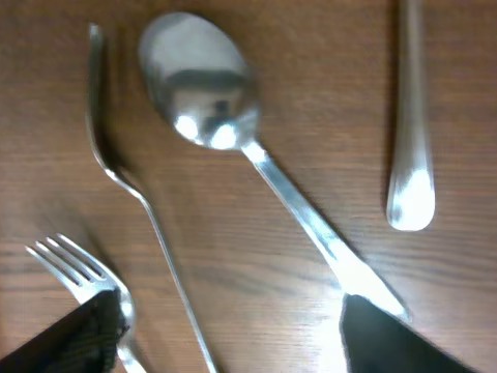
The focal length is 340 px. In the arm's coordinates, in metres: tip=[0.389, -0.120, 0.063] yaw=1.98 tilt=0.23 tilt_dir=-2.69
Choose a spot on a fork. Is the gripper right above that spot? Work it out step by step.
Fork: at (82, 274)
Spot straight below the gripper: (229, 226)
Error right in the image ≈ -0.077 m
Error up in the image ≈ -0.028 m
Image right, in the arm's axes = (cos(yaw), sin(yaw)) = (cos(1.98), sin(1.98)) = (-0.398, 0.917)
Image up, in the arm's axes = (-sin(yaw), cos(yaw)) = (-0.917, -0.398)
Move = error right × image right + error up × image up = -0.077 × (-0.398, 0.917) + (-0.028) × (-0.917, -0.398) = (0.056, -0.059) m
New position = tip + move = (0.389, -0.120) + (0.056, -0.059) = (0.445, -0.179) m
Distance to move = √(0.056² + (-0.059)²) = 0.081 m
Lined up (within 0.02 m)? 0.081 ≥ 0.02, so no
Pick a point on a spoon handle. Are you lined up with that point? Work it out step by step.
Spoon handle: at (360, 281)
Spot straight below the gripper: (229, 226)
Error right in the image ≈ 0.067 m
Error up in the image ≈ -0.028 m
Image right, in the arm's axes = (cos(yaw), sin(yaw)) = (cos(1.98), sin(1.98)) = (-0.398, 0.917)
Image up, in the arm's axes = (-sin(yaw), cos(yaw)) = (-0.917, -0.398)
Move = error right × image right + error up × image up = 0.067 × (-0.398, 0.917) + (-0.028) × (-0.917, -0.398) = (-0.001, 0.073) m
New position = tip + move = (0.389, -0.120) + (-0.001, 0.073) = (0.388, -0.047) m
Distance to move = √((-0.001)² + 0.073²) = 0.073 m
Lined up (within 0.02 m)? 0.073 ≥ 0.02, so no
